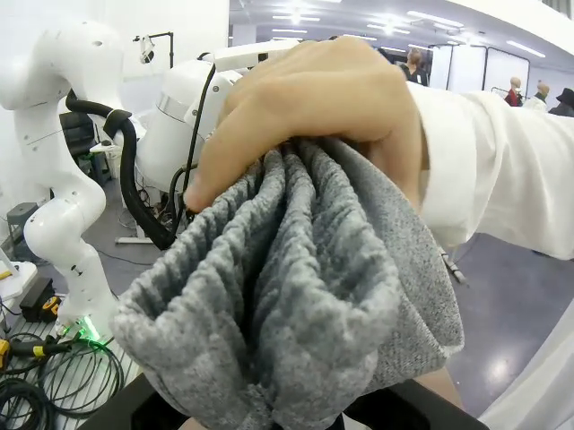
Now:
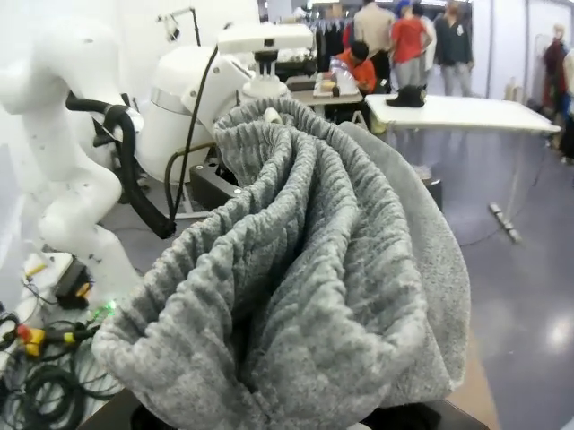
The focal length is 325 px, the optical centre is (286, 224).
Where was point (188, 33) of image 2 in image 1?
[163, 57]
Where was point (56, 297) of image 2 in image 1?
[21, 308]
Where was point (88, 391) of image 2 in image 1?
[59, 408]
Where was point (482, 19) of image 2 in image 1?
[441, 69]
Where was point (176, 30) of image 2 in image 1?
[151, 52]
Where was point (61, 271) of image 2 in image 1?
[25, 282]
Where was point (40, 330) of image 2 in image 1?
[4, 340]
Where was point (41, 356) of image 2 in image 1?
[5, 368]
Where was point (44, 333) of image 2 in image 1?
[8, 344]
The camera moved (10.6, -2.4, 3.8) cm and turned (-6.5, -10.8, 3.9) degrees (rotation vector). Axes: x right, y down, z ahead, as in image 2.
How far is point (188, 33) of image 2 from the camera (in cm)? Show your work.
In image 1: (163, 57)
Lens distortion: too large to triangulate
Depth ≈ 218.7 cm
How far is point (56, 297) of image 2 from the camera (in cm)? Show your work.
In image 1: (21, 308)
Lens distortion: too large to triangulate
Depth ≈ 83.2 cm
